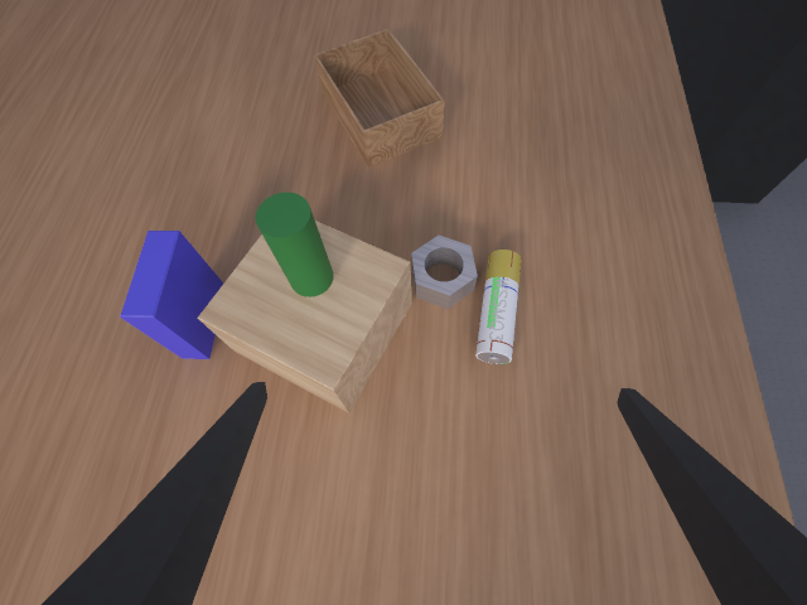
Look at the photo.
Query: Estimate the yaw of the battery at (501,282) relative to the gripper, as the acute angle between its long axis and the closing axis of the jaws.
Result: 80 degrees.
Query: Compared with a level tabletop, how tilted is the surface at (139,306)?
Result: 0 degrees.
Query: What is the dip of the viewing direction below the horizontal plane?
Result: 65 degrees.
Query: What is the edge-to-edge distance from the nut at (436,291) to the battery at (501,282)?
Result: 0.2 inches.
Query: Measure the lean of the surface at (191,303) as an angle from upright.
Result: 0 degrees.
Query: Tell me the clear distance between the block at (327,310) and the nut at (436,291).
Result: 0.2 inches.
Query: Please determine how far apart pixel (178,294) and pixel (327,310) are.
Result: 3.3 inches.
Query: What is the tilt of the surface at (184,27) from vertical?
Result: 90 degrees.
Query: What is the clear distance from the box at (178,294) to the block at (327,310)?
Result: 0.6 inches.
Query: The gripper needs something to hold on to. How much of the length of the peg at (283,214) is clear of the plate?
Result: 2.2 inches.
